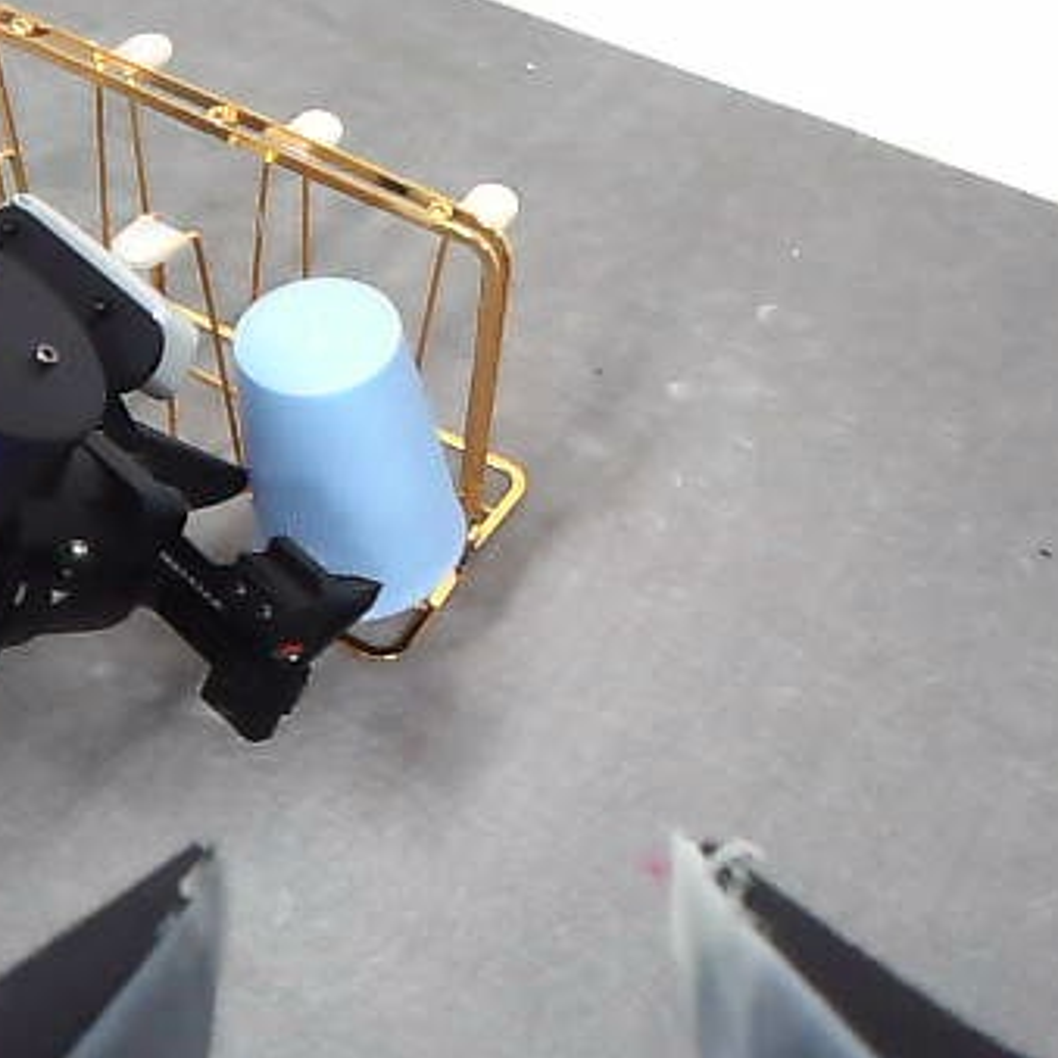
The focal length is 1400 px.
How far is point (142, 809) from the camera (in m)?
0.507
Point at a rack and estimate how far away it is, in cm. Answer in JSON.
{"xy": [488, 301], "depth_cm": 48.7}
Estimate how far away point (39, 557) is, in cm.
38.7
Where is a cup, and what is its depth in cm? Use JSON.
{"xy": [347, 441], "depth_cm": 46.1}
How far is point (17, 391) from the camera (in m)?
0.326
